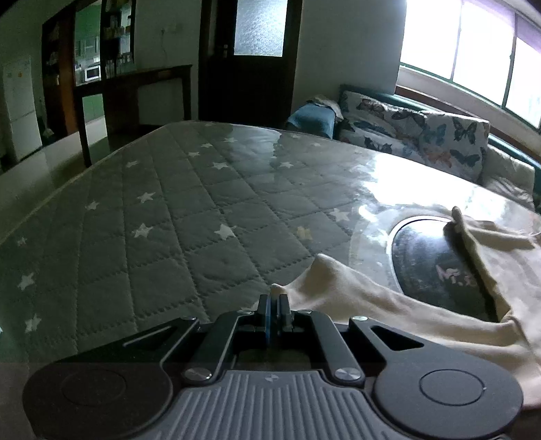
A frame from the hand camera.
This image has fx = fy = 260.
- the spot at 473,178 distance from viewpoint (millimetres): 1386
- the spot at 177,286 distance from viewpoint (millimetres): 192
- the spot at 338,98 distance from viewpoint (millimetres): 1755
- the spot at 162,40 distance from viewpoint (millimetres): 1798
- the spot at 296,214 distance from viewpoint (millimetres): 285
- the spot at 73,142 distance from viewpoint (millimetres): 2569
